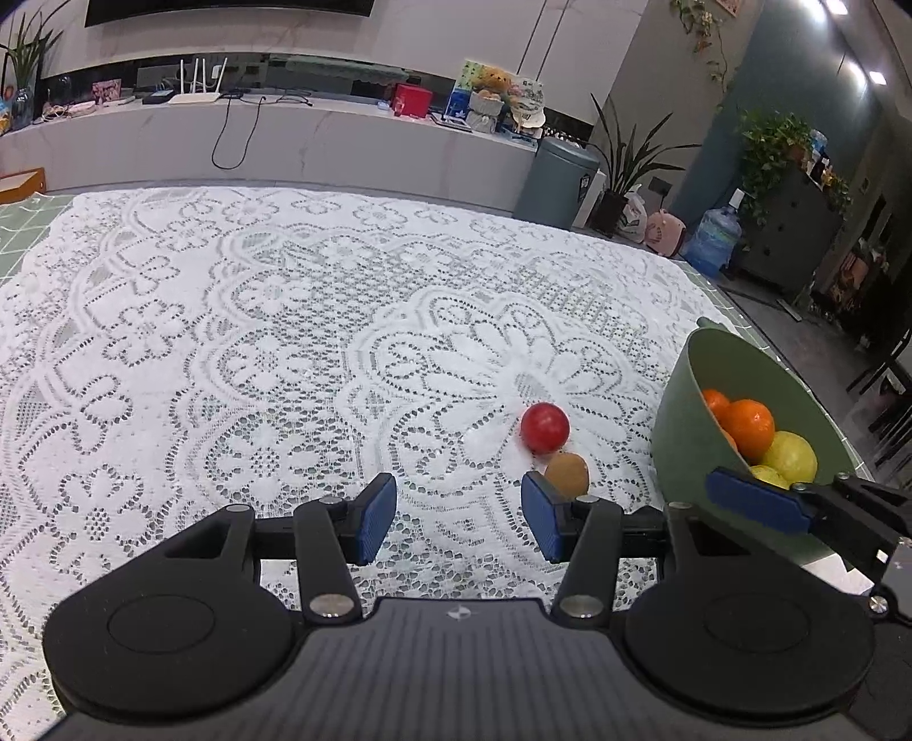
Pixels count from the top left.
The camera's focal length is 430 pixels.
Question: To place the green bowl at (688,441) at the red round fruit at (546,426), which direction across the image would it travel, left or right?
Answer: Left

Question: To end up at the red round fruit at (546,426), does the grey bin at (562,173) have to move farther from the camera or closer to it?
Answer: Closer

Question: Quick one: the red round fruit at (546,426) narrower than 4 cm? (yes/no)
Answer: Yes

